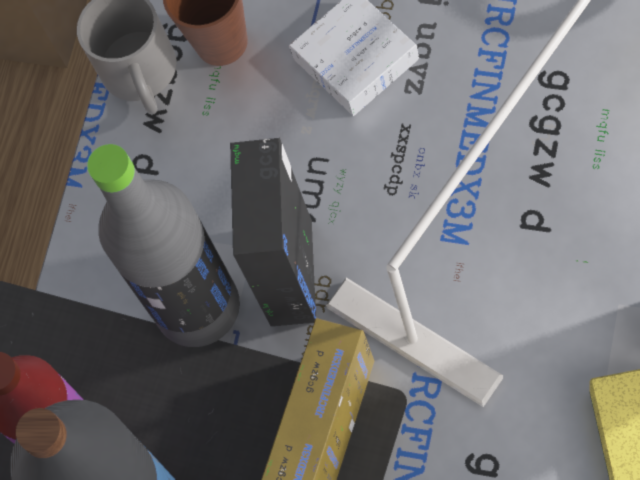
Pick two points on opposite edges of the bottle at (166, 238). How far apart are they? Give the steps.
Real span ≈ 7.3 cm
Edge pixels: (118, 270), (198, 217)
Span in pixels = √((198 - 118)² + (270 - 217)²) = 96 px
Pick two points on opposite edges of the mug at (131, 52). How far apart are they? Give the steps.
Real span ≈ 7.0 cm
Edge pixels: (96, 70), (166, 35)
Span in pixels = √((166 - 96)² + (70 - 35)²) = 78 px
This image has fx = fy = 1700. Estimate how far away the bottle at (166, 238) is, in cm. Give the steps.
Distance = focal length · real span / span in pixels = 1700 · 7.3 / 96 = 129.3 cm
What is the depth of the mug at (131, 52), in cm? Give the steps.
Distance = focal length · real span / span in pixels = 1700 · 7.0 / 78 = 152.6 cm
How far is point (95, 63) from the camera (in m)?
1.51
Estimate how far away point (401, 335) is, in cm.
142.9
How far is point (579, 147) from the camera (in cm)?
148.2
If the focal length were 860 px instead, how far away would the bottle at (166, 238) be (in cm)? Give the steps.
Distance = focal length · real span / span in pixels = 860 · 7.3 / 96 = 65.4 cm
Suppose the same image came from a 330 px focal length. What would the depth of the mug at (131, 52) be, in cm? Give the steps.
Distance = focal length · real span / span in pixels = 330 · 7.0 / 78 = 29.6 cm
